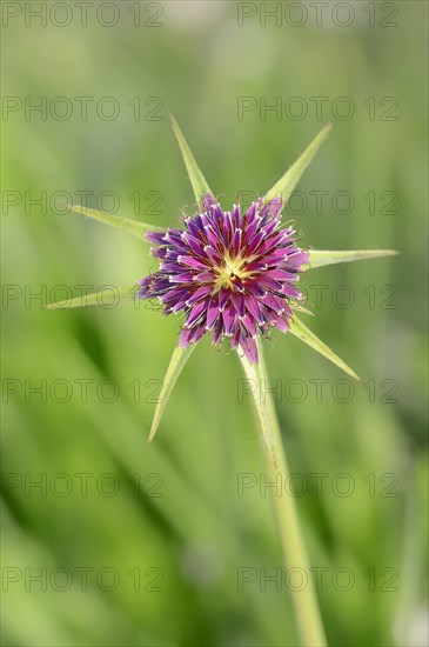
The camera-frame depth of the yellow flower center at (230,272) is 25 cm.
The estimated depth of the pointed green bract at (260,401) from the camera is 23 cm.
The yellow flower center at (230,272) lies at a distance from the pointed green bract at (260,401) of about 3 cm.
